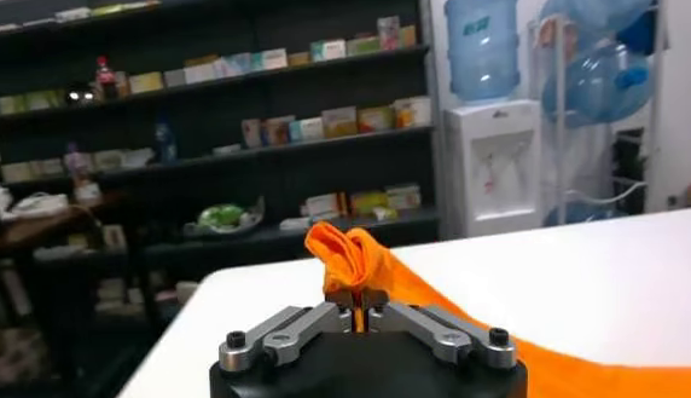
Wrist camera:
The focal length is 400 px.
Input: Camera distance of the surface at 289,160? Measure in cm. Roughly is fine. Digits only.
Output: 192
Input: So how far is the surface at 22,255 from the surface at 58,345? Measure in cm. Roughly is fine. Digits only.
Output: 36
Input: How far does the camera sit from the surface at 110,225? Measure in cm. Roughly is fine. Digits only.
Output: 189
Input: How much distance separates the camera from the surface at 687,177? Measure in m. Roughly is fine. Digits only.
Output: 1.93
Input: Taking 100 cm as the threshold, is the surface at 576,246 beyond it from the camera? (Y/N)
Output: N
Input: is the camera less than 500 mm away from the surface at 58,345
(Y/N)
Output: N
